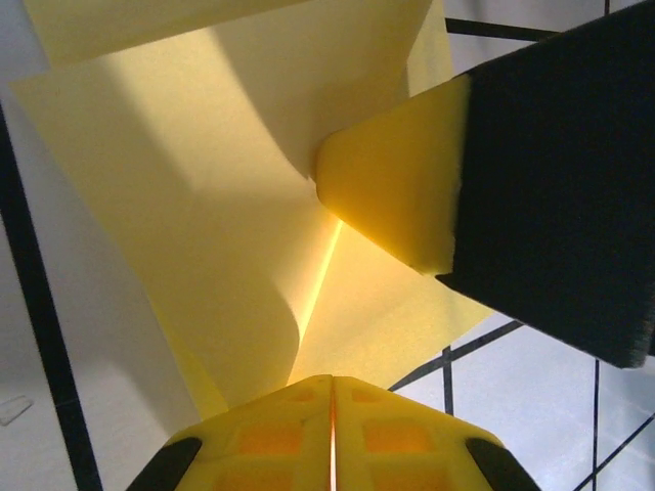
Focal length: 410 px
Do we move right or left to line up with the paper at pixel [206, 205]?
left
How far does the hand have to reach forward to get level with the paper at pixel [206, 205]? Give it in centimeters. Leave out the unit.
1.0
